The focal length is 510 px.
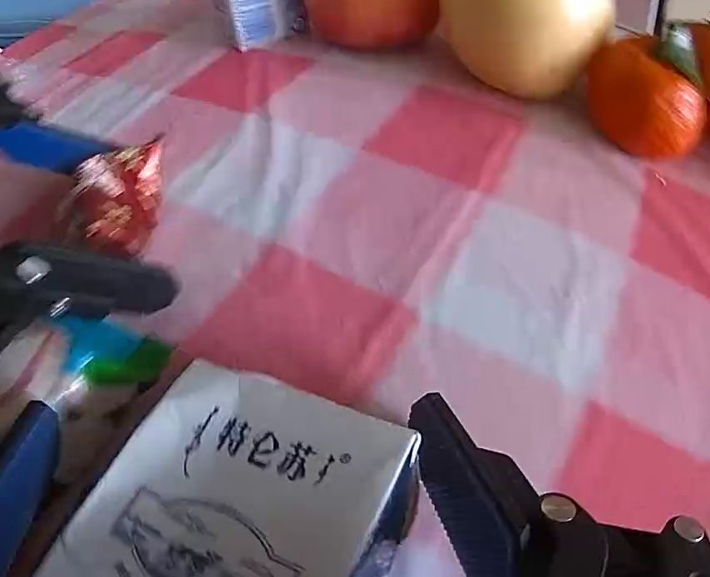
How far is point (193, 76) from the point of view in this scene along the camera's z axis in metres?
0.238

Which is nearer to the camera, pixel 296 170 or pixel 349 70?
pixel 296 170

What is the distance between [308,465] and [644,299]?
0.122 metres

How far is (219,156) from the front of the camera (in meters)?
0.194

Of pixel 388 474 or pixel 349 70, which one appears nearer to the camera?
pixel 388 474

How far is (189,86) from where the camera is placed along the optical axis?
0.761 feet

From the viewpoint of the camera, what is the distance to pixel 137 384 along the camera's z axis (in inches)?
4.61

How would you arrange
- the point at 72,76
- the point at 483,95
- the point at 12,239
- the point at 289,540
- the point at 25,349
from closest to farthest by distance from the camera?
the point at 289,540, the point at 25,349, the point at 12,239, the point at 483,95, the point at 72,76

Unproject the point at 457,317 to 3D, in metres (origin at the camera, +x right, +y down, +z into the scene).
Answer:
(0.030, 0.008, 0.147)

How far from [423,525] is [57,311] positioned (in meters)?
0.104

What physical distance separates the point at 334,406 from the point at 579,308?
90 mm

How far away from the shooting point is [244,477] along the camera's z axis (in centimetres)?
8.9

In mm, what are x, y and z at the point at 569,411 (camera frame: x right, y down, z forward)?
(60, 33, 128)

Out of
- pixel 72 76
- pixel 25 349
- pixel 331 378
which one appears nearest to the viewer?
pixel 25 349

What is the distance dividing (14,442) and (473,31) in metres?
0.217

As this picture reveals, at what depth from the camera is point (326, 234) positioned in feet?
0.549

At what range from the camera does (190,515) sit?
8.4 cm

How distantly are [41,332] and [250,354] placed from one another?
0.058 metres

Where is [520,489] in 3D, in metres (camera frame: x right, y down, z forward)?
(0.032, 0.036, 0.086)

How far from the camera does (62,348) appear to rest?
0.362ft

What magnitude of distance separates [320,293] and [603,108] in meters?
0.141

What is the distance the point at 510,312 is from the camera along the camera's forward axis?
0.482 ft
